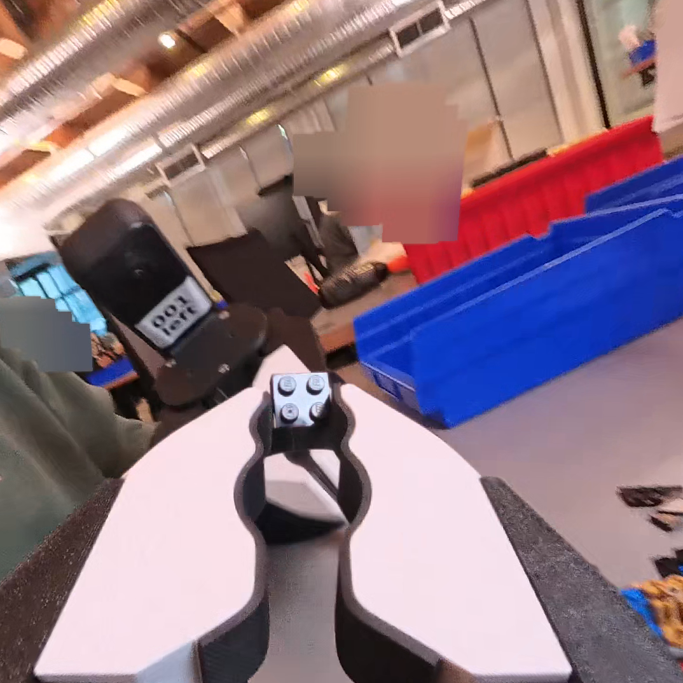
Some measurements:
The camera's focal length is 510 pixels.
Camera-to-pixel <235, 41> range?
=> Roughly 545.2 centimeters from the viewpoint.
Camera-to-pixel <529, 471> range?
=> Roughly 35.9 centimeters from the viewpoint.
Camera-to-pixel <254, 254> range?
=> Roughly 146.5 centimeters from the viewpoint.
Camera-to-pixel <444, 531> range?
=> Roughly 8.1 centimeters from the viewpoint.
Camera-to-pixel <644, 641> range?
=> Roughly 6.4 centimeters from the viewpoint.
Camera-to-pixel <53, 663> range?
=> Roughly 5.6 centimeters from the viewpoint.
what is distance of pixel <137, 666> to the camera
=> That's 5.6 centimeters.
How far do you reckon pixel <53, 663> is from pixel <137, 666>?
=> approx 1.1 centimeters
